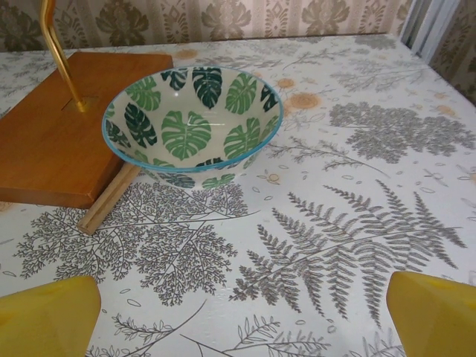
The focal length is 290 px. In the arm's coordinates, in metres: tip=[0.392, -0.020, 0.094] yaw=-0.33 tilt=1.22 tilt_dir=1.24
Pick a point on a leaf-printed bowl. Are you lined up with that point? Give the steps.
Leaf-printed bowl: at (194, 126)
Going straight down, the gripper lands at: (244, 353)
Offset right in the picture ≈ -0.039 m
Offset up in the picture ≈ 0.169 m
Picture right, in the arm's axes = (cos(yaw), sin(yaw)) = (cos(-0.33), sin(-0.33)) = (0.946, -0.324)
Picture up, in the arm's axes = (-sin(yaw), cos(yaw)) = (0.324, 0.946)
Move = offset right × picture right + offset up × picture up = -0.039 × (0.946, -0.324) + 0.169 × (0.324, 0.946) = (0.018, 0.173) m
New position = tip + move = (0.392, -0.020) + (0.018, 0.173) = (0.410, 0.153) m
Length of the move = √(0.018² + 0.173²) = 0.174 m
Lined up (within 0.02 m)? 0.174 ≥ 0.02, so no
